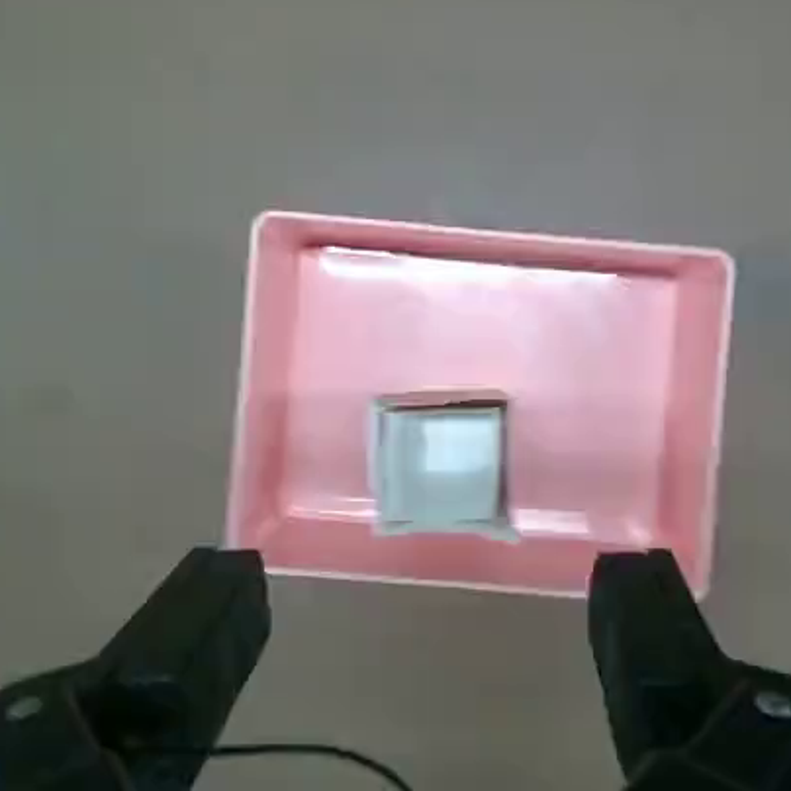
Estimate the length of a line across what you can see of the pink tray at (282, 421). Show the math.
True size ≈ 32.3 cm
Edge pixels: (239, 388), (721, 430)
Size in the image = √((721 − 239)² + (430 − 388)²) = 484 px
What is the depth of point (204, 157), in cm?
59.9
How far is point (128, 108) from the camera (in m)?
0.60
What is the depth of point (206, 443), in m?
0.60
